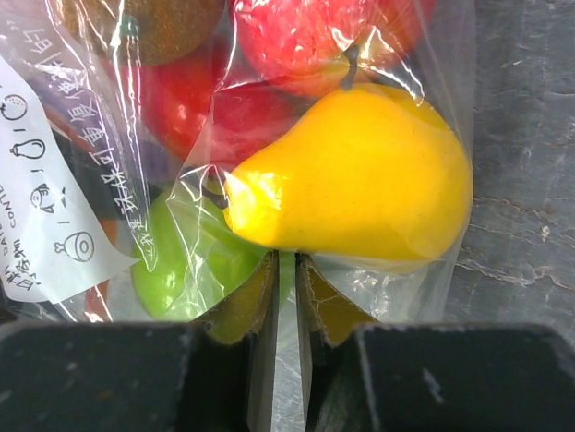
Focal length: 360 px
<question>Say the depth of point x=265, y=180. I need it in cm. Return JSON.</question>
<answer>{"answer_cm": 12.1}</answer>
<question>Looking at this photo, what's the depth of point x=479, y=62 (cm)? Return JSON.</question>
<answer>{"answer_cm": 15.6}</answer>
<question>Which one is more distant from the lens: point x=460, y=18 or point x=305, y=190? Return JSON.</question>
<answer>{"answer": "point x=460, y=18"}</answer>
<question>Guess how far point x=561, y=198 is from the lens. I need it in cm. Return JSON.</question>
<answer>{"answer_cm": 14.9}</answer>
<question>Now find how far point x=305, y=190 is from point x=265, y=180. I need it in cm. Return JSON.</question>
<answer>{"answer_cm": 1.4}</answer>
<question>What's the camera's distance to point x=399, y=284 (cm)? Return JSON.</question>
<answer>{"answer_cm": 18.2}</answer>
